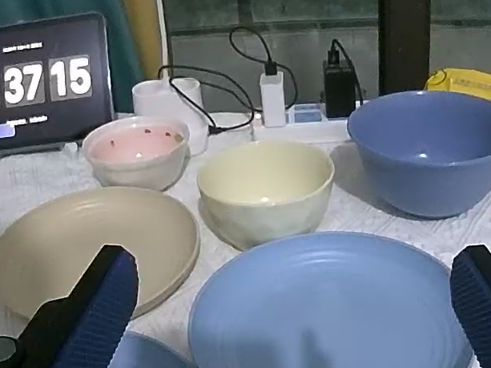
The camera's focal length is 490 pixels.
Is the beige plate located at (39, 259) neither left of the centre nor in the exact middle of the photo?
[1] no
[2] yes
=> 1
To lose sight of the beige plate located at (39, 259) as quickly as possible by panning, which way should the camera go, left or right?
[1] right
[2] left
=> 1
